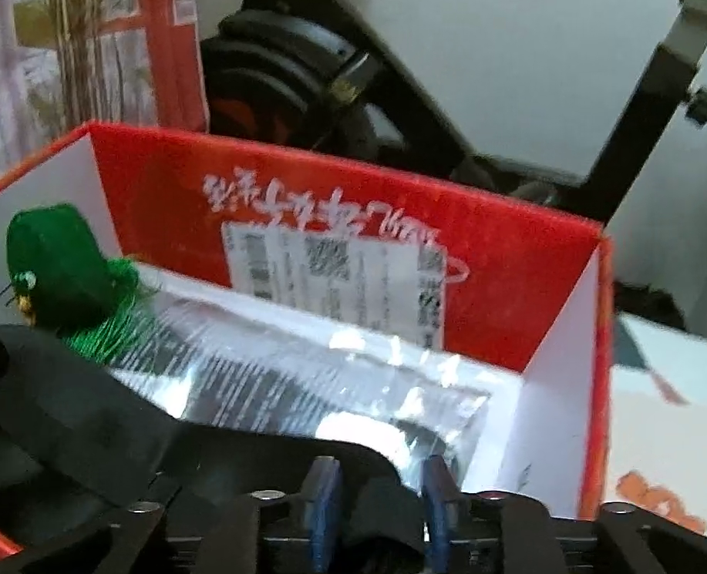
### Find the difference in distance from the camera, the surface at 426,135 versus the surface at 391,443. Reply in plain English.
Estimated 22.9in.

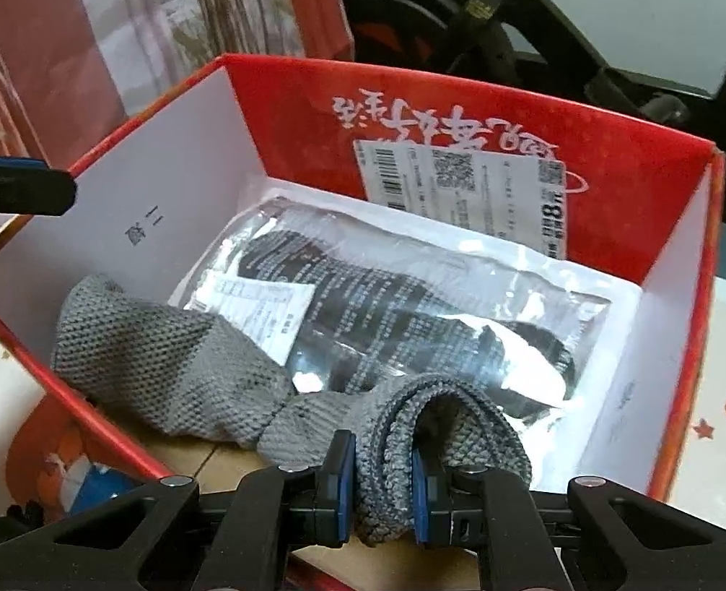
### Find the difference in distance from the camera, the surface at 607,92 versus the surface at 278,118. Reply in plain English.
Estimated 7.8in.

